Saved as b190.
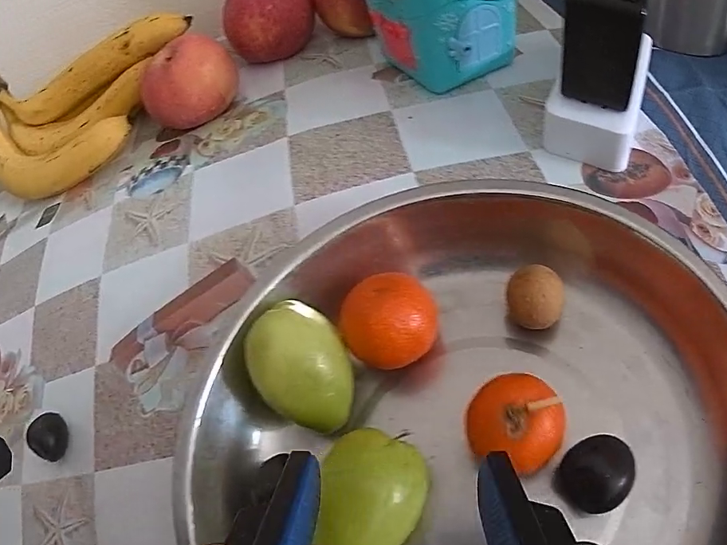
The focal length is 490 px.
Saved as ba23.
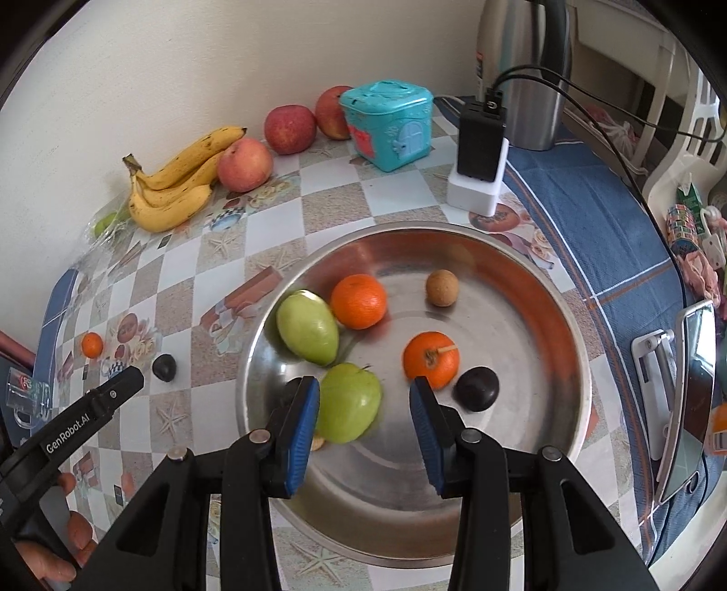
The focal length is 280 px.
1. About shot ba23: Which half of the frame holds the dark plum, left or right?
right
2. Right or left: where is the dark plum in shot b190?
right
